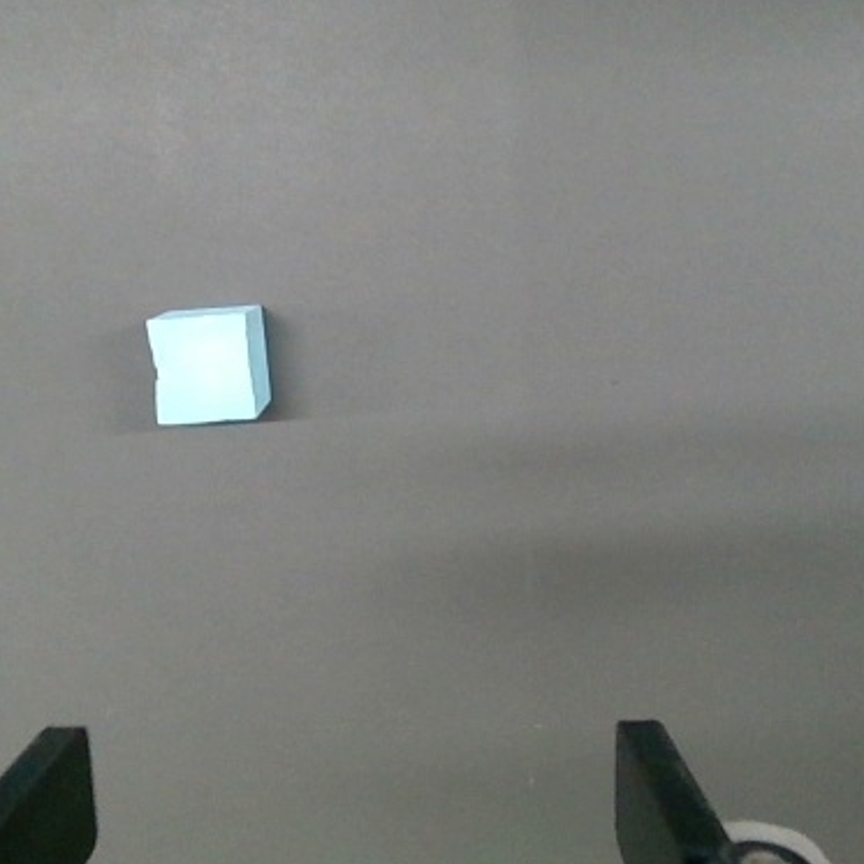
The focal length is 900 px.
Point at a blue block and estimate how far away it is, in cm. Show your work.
Pixel: (211, 364)
Endpoints: (204, 310), (215, 423)
Apparent size = √((215 - 204)² + (423 - 310)²) = 114 px
Actual size ≈ 6.5 cm
Depth = focal length × actual size / apparent size = 900 × 6.5 / 114 = 51.3 cm
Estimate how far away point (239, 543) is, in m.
0.604
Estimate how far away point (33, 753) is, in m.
0.137
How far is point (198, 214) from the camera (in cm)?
55.4
